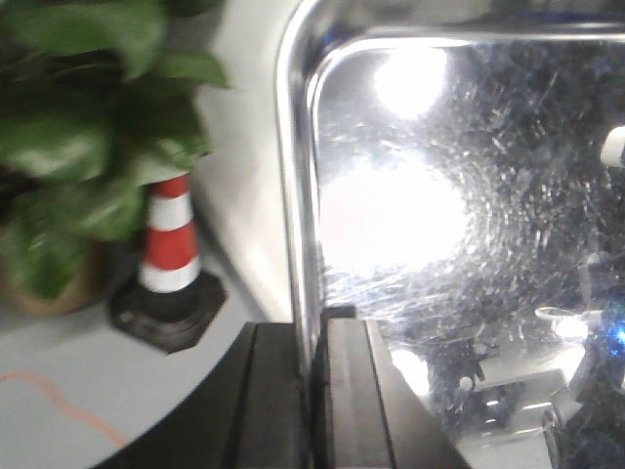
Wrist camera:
Subtracting the depth of the point at (537, 89) from that of the cone @ (168, 245) gives 1021 mm.
The z-distance from the camera to the point at (379, 107) is 167 mm.
distance from the cone @ (168, 245) to the silver tray @ (439, 245) is roughly 1090 mm
